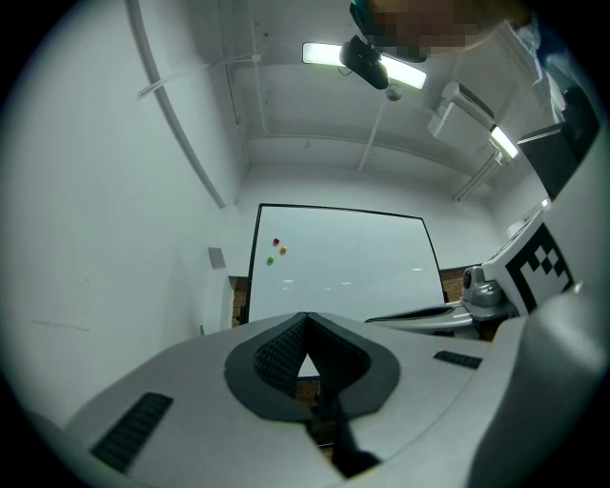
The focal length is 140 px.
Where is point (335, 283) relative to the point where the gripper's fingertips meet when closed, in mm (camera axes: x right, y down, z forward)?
(135, 132, 550)

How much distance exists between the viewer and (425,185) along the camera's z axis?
2020mm

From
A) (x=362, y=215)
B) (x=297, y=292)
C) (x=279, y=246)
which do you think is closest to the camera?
(x=297, y=292)

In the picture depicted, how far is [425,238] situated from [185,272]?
172.2 cm

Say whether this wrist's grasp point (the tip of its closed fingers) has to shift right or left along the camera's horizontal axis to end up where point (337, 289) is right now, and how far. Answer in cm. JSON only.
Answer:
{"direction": "right", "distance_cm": 14.3}

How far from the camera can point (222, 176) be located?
4.041ft

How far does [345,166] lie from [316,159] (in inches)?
17.30

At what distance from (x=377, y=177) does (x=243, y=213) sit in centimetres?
194.8

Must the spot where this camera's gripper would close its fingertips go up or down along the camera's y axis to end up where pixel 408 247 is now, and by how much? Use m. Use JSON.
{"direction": "up", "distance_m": 0.035}

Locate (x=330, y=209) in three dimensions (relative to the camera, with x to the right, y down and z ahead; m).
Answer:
(0.145, -0.209, 0.833)

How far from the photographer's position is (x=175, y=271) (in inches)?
29.62

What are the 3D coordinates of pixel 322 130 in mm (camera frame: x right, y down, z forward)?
(222, -1503, 1593)

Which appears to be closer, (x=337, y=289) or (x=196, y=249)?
(x=337, y=289)

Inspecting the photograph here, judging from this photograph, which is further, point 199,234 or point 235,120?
point 235,120

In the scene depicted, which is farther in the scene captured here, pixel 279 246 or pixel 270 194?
pixel 270 194

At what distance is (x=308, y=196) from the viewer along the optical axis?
5.463 feet

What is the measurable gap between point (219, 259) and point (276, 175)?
1276 mm

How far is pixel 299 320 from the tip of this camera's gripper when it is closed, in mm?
19

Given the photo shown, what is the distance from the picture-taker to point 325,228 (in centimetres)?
77.4

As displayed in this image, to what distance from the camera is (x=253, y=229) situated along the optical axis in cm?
144.8

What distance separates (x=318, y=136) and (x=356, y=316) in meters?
1.927

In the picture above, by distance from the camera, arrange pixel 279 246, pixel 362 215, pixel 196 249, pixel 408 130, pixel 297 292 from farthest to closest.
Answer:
pixel 408 130
pixel 196 249
pixel 362 215
pixel 279 246
pixel 297 292

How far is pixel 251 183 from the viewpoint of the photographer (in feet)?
5.617

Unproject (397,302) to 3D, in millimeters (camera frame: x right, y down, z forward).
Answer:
(484, 306, 651)

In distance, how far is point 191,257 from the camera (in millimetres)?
916

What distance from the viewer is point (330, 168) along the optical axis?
1.920m

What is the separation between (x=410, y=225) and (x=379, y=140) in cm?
159.9
